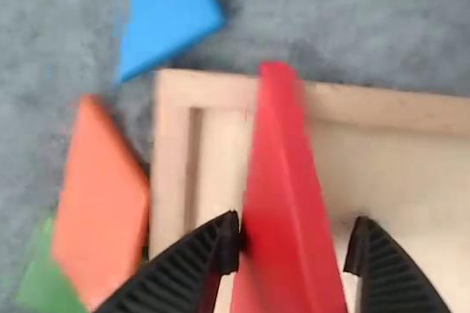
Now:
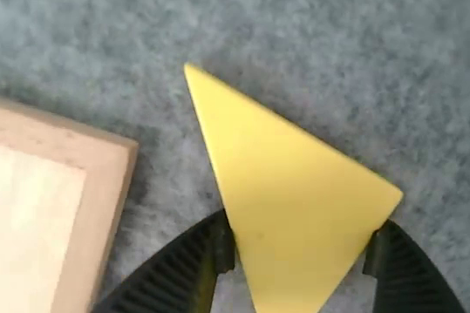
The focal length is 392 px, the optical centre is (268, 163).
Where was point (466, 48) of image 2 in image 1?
out of view
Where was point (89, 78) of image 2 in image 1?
out of view
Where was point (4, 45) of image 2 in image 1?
[437, 48]
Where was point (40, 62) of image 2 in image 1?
out of view
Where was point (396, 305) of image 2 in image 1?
on the gripper
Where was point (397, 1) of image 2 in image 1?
out of view
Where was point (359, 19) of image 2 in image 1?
out of view
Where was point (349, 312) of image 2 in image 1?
out of view
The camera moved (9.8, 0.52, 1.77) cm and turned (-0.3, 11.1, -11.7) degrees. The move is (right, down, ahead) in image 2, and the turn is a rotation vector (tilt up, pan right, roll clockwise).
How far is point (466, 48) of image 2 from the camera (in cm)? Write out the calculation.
Same point in image 1: out of view, so can't triangulate
Depth ≈ 10.7 cm
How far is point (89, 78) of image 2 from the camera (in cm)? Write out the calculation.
Same point in image 1: out of view, so can't triangulate
Depth ≈ 10.4 cm
